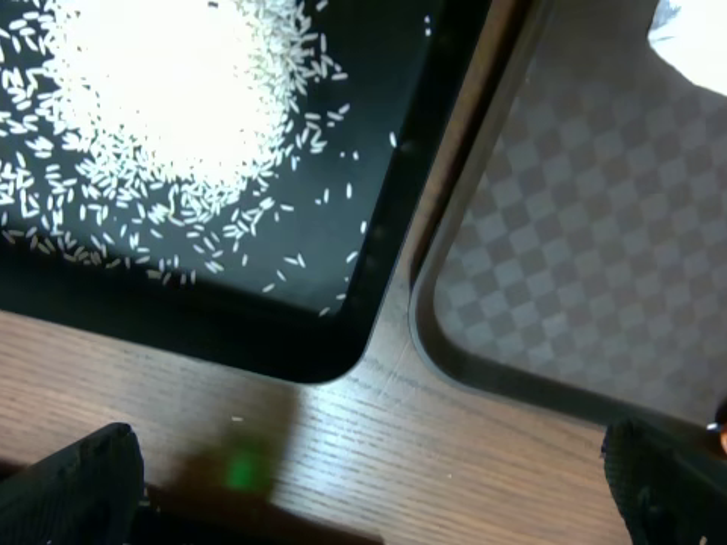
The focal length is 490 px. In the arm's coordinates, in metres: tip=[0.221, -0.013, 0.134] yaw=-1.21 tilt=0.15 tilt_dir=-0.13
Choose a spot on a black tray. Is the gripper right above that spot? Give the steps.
Black tray: at (237, 326)
Going straight down, the gripper lands at: (346, 249)
Error right in the image: about -0.052 m
Error up in the image: about -0.036 m
Image right, in the arm's axes = (cos(yaw), sin(yaw)) = (cos(-1.21), sin(-1.21)) = (0.353, -0.936)
Image up, in the arm's axes = (-sin(yaw), cos(yaw)) = (0.936, 0.353)
Move = error right * image right + error up * image up = -0.052 * (0.353, -0.936) + (-0.036) * (0.936, 0.353) = (-0.052, 0.036) m
Target = tip + move = (0.221, -0.013) + (-0.052, 0.036) = (0.169, 0.023) m
Length of the move = sqrt((-0.052)^2 + 0.036^2) = 0.063 m
Lined up (within 0.02 m)? 0.063 >= 0.02, so no
